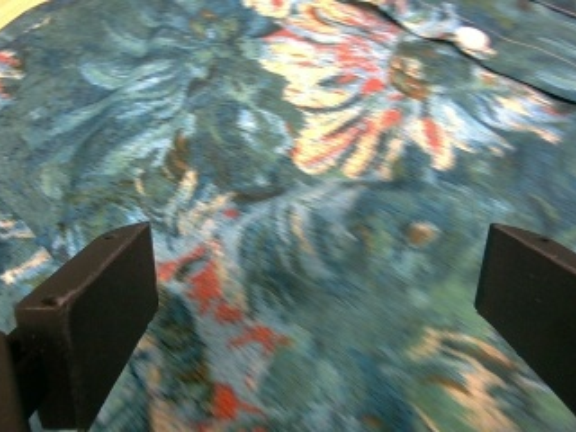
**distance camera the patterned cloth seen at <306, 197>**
Estimated at 13.6 centimetres.

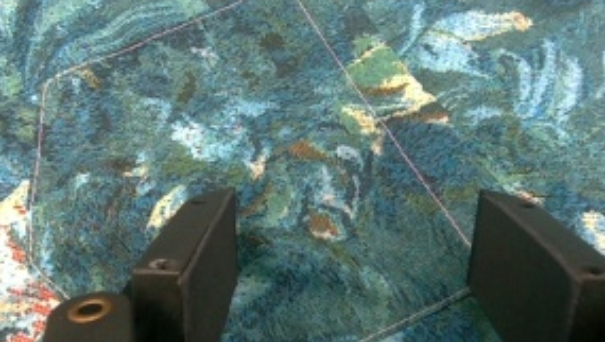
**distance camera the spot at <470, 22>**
Estimated at 14.0 centimetres.

